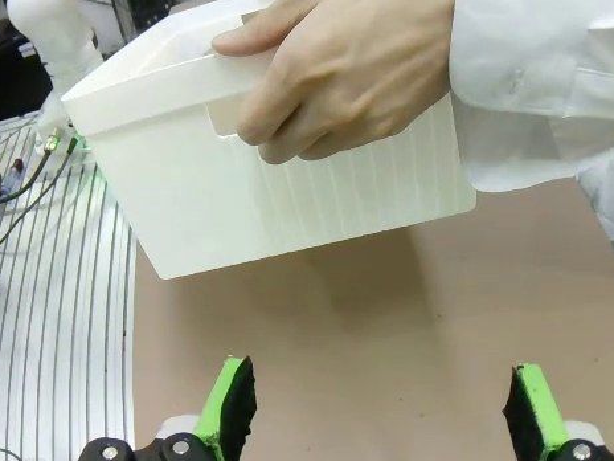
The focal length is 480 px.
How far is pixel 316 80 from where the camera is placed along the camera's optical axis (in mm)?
216

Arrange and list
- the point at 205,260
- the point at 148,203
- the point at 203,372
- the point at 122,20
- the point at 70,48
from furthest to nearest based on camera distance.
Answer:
the point at 122,20, the point at 70,48, the point at 203,372, the point at 205,260, the point at 148,203

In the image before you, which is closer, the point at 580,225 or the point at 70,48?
the point at 580,225

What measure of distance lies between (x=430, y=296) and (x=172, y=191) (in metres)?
0.32

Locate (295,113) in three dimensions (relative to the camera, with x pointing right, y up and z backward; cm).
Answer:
(-0.6, 6.0, -23.8)

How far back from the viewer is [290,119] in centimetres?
24.1

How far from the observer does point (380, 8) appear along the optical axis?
205mm

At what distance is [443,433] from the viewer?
427mm

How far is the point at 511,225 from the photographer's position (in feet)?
1.83

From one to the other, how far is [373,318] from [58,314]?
0.52m

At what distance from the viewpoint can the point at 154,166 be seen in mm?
318

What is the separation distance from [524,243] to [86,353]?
2.097 ft

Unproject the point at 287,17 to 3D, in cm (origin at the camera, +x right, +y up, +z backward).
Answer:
(-1.2, 11.1, -23.3)

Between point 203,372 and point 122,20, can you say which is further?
point 122,20

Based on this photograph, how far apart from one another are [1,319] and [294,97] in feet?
2.42

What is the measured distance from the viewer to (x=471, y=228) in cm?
56.3

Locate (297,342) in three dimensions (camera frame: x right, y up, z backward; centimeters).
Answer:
(-1.2, -11.9, -49.9)

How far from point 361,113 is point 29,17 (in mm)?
657

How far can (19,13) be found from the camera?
589 mm

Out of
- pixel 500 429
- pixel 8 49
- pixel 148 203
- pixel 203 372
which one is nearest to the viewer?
pixel 148 203

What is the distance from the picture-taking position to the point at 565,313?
48.3 cm

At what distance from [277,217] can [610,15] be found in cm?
26.0

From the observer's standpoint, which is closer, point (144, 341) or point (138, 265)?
point (144, 341)
